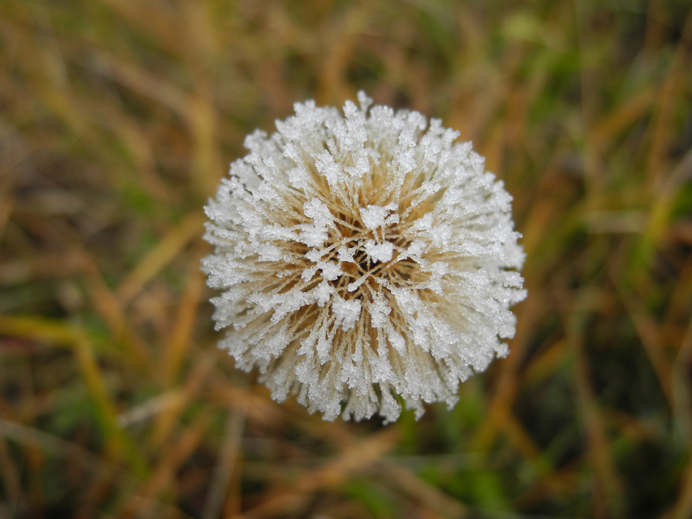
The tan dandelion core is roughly 4 centimetres across.
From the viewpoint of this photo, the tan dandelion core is 7 centimetres away.
